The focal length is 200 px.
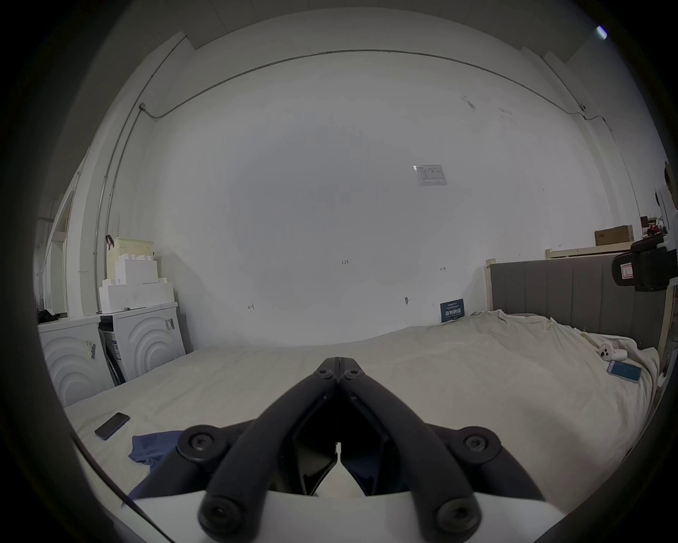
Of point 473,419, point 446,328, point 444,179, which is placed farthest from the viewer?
point 444,179

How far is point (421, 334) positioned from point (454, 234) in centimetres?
69.2

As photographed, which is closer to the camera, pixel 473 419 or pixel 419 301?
pixel 473 419

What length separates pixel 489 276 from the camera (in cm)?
107.0

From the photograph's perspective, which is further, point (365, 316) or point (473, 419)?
point (365, 316)

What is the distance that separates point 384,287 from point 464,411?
2.831 feet

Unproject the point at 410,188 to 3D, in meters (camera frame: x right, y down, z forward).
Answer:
(0.461, -0.541, 1.179)

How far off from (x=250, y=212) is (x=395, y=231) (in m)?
0.95

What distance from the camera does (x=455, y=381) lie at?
48.8 centimetres

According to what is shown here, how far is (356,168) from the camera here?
1193mm

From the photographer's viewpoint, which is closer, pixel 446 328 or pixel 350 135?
pixel 446 328

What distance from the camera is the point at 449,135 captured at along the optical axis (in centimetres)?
116.3

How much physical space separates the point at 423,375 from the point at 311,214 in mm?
1046

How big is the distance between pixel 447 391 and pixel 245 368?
2.745 feet

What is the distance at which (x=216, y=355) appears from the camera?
3.202 feet

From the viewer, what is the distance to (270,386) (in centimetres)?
63.3

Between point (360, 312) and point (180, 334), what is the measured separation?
1.29m

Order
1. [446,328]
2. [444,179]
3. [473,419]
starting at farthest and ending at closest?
[444,179] > [446,328] > [473,419]

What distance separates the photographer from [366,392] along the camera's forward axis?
0.242ft

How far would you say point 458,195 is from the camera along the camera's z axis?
1163 millimetres

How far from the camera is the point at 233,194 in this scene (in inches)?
48.18

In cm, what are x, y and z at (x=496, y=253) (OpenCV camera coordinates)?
(112.6, -13.5, 114.6)

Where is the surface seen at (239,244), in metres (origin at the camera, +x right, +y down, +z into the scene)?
(-0.663, -0.187, 1.218)
